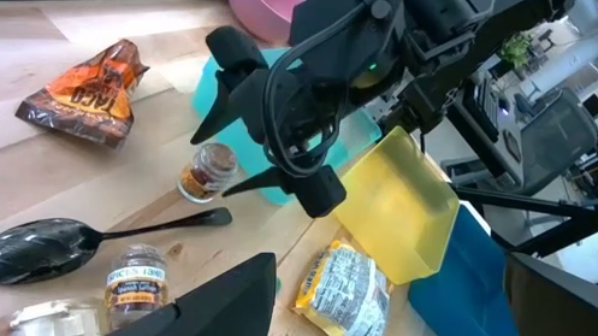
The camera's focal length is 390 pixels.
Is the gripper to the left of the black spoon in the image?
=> No.
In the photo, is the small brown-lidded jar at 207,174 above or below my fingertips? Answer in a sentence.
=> The small brown-lidded jar at 207,174 appears above the fingertips in the photo.
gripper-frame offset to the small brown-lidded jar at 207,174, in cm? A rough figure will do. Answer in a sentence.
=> You'd move 15cm left, 5cm down and 25cm forward.
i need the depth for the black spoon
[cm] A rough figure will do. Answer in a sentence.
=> The camera is 27cm from the black spoon.
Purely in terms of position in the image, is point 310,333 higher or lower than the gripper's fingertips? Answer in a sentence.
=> In the image, point 310,333 appears lower than the gripper's fingertips.
